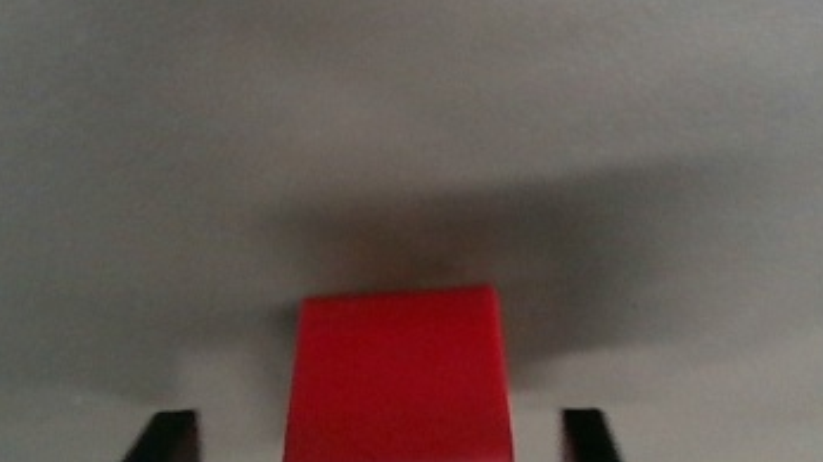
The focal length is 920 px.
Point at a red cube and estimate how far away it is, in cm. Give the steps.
Position in the image: (399, 430)
Edges: (286, 443), (511, 427)
Apparent size = √((511 − 286)² + (443 − 427)²) = 226 px
Physical size ≈ 3.6 cm
Distance from the camera = focal length × physical size ÷ apparent size = 920 × 3.6 ÷ 226 = 14.7 cm
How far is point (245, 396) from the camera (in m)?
0.182
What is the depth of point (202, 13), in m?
0.131
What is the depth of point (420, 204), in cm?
15.4
